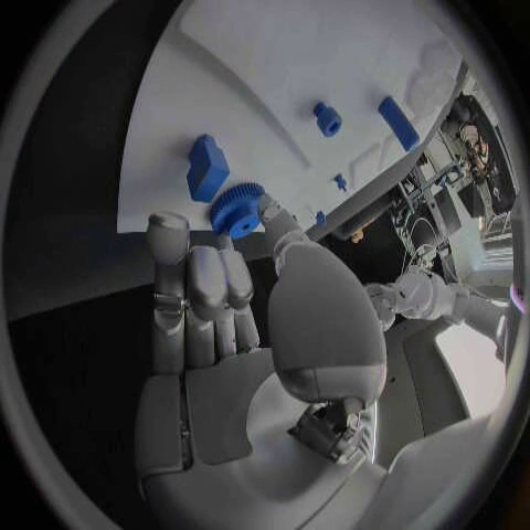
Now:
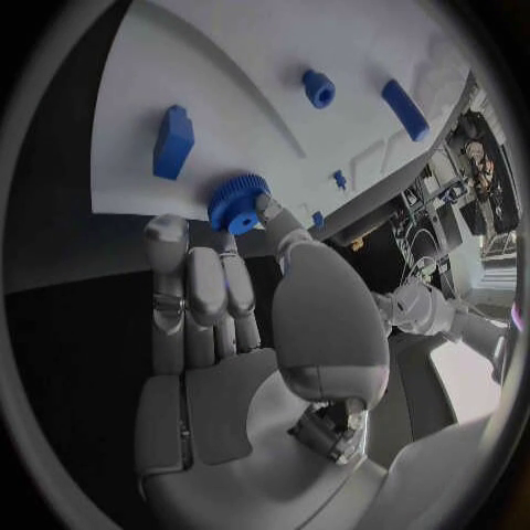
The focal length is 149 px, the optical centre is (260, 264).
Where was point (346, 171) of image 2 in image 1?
[346, 173]
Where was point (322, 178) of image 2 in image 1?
[325, 182]
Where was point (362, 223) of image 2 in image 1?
[362, 216]
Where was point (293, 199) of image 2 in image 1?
[298, 203]
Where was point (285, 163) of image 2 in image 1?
[293, 175]
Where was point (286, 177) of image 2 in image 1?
[293, 185]
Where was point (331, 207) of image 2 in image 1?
[332, 205]
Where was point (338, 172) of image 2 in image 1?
[339, 175]
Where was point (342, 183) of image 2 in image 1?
[343, 185]
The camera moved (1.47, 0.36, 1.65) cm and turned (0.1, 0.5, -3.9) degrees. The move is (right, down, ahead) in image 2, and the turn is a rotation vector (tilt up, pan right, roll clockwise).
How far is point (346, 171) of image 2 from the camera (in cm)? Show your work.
Match in image 1: (346, 173)
Lens distortion: too large to triangulate
Depth by eye ~ 17.4 cm
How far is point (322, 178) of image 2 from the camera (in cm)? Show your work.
Match in image 1: (325, 182)
Lens distortion: too large to triangulate
Depth by eye ~ 17.3 cm
